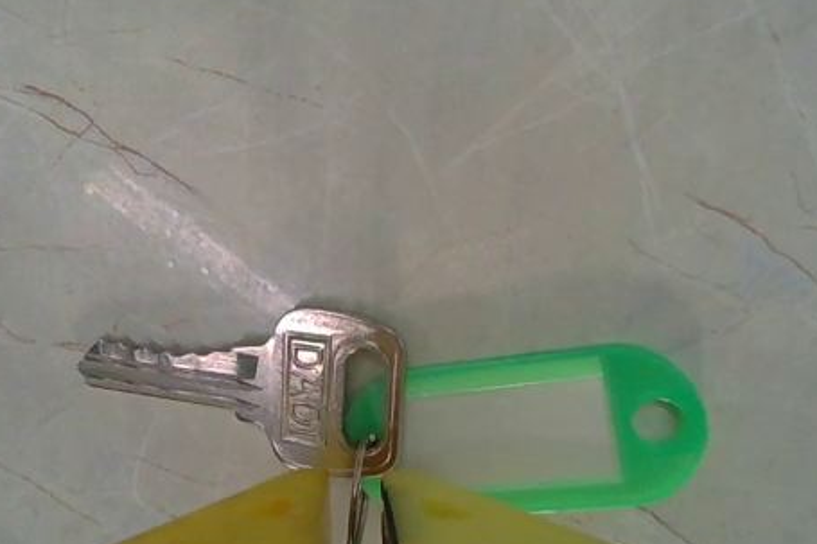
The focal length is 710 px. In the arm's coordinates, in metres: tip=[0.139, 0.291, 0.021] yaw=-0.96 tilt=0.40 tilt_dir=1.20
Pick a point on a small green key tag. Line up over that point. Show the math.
Small green key tag: at (469, 440)
Where the gripper would land: (371, 472)
Gap right in the image ≈ 0.014 m
Gap up in the image ≈ 0.006 m
Image right, in the arm's axes = (cos(yaw), sin(yaw)) = (cos(-0.96), sin(-0.96)) = (0.574, -0.819)
Image up, in the arm's axes = (-sin(yaw), cos(yaw)) = (0.819, 0.574)
Move = gap right × image right + gap up × image up = 0.014 × (0.574, -0.819) + 0.006 × (0.819, 0.574) = (0.013, -0.008) m
New position = tip + move = (0.139, 0.291) + (0.013, -0.008) = (0.152, 0.283) m
Distance to move = √(0.013² + (-0.008)²) = 0.015 m
Lined up to begin with (within 0.02 m)? 0.015 < 0.02, so yes
